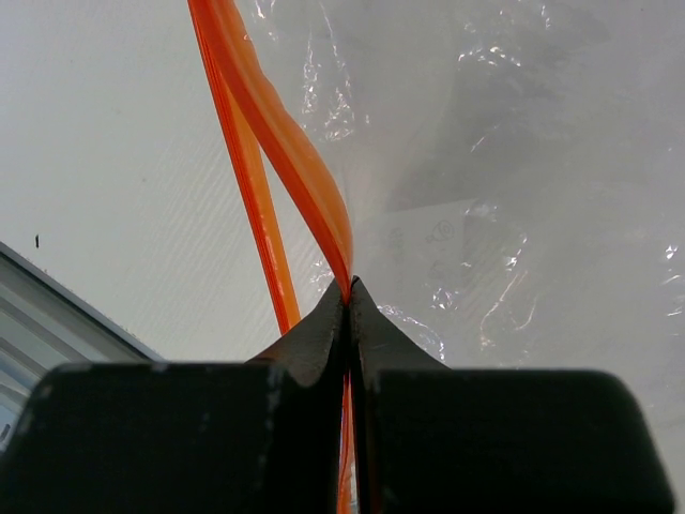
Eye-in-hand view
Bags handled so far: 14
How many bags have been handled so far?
So far, 14 bags have been handled.
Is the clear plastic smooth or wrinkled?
Wrinkled in places
Give me the range from the camera to point (452, 378). No need to be exact. Write numbers in words.
four centimetres
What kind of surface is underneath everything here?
Everything is over a plain, pale white or light grey surface.
Check whether the distance from the camera to the zip-top bag at (514, 193) is below 20 centimetres.
nope
Depth to point (498, 480), please. No need to be exact. Write numbers in words.
four centimetres
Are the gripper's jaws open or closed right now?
Closed
Find the depth of point (291, 283). No need to be exact. Write numbers in words.
twenty-eight centimetres
